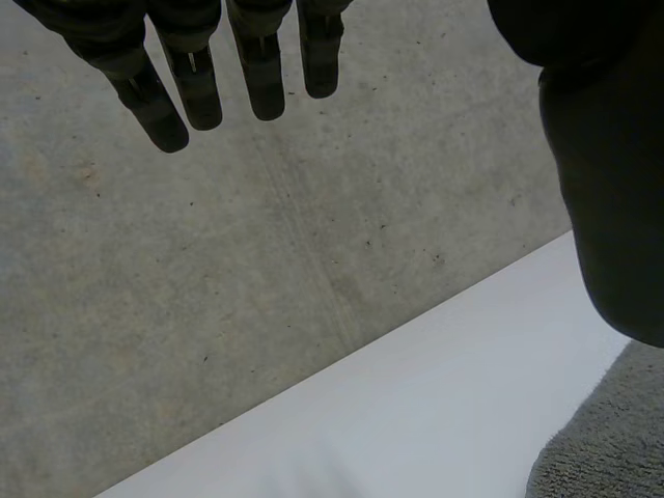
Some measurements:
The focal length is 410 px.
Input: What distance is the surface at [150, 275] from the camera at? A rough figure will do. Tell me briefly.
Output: Maybe 58 centimetres.
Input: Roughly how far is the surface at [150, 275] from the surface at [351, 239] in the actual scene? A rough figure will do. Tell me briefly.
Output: Close to 31 centimetres.
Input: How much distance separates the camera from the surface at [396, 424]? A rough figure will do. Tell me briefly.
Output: 42 centimetres, roughly.
